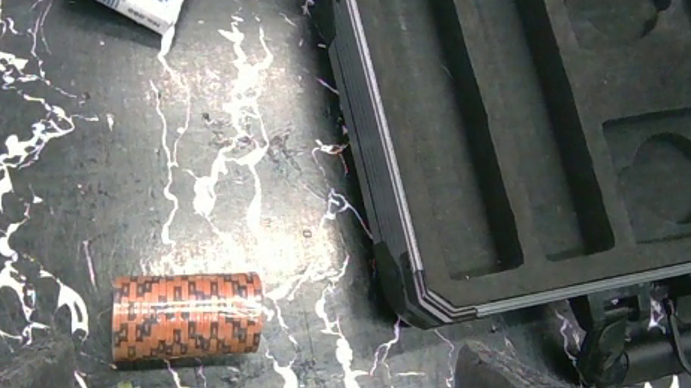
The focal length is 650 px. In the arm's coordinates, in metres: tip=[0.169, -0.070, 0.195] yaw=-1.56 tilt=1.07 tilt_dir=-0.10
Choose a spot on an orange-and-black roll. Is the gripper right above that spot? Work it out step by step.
Orange-and-black roll: at (184, 317)
Spot straight below the gripper: (199, 375)
Gap right in the picture ~ -0.010 m
Gap up in the picture ~ 0.025 m
Picture right, in the arm's axes = (cos(yaw), sin(yaw)) = (cos(-1.56), sin(-1.56)) = (0.011, -1.000)
Picture up, in the arm's axes = (-sin(yaw), cos(yaw)) = (1.000, 0.011)
Move = gap right * picture right + gap up * picture up = -0.010 * (0.011, -1.000) + 0.025 * (1.000, 0.011) = (0.025, 0.010) m
Target = tip + move = (0.169, -0.070) + (0.025, 0.010) = (0.194, -0.060) m
Length of the move = sqrt(0.025**2 + 0.010**2) = 0.027 m
Lined up (within 0.02 m)? 0.027 >= 0.02, so no
